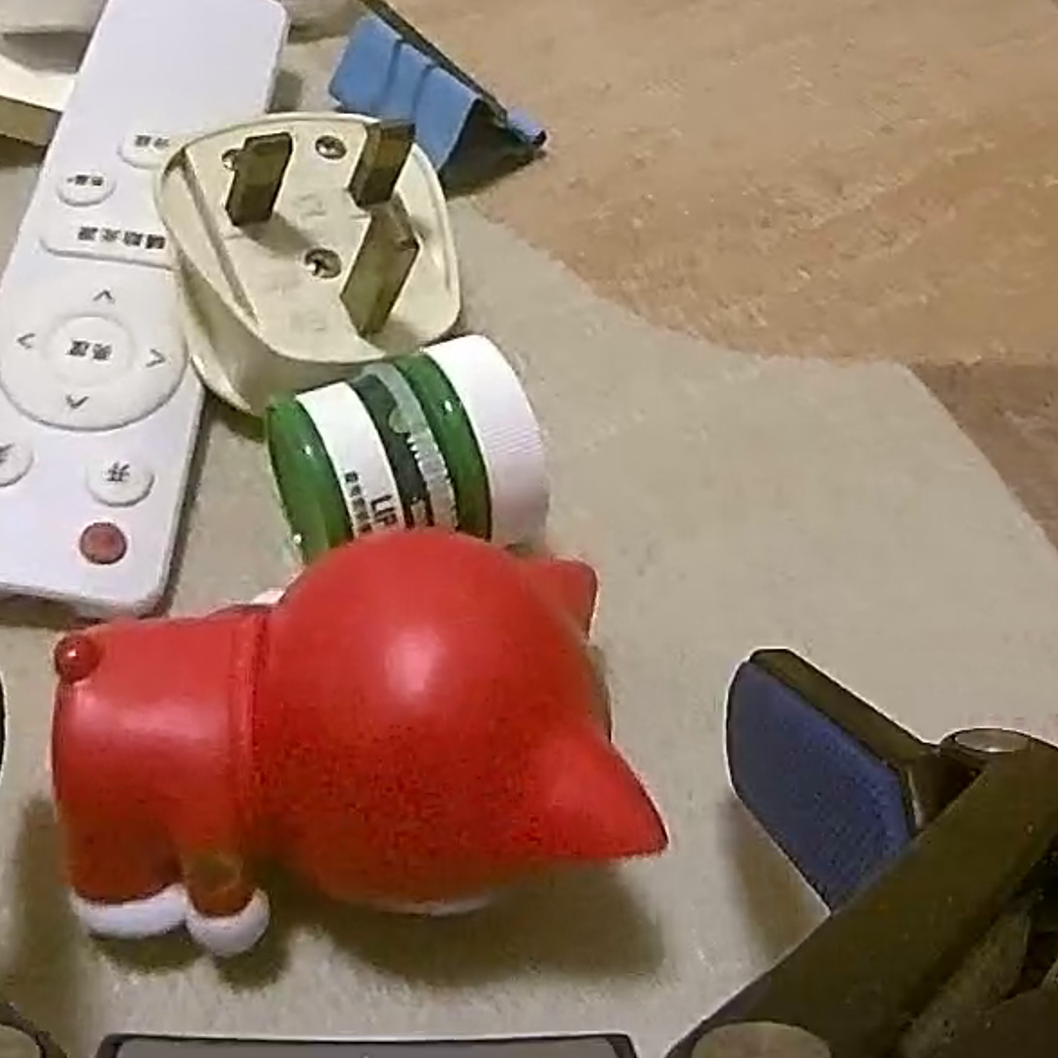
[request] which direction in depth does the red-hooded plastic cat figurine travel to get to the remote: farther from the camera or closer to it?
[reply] farther
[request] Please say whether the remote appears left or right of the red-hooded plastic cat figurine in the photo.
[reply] left
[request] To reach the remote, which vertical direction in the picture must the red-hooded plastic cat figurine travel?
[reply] up
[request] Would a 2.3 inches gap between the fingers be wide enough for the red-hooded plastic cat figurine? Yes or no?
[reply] yes
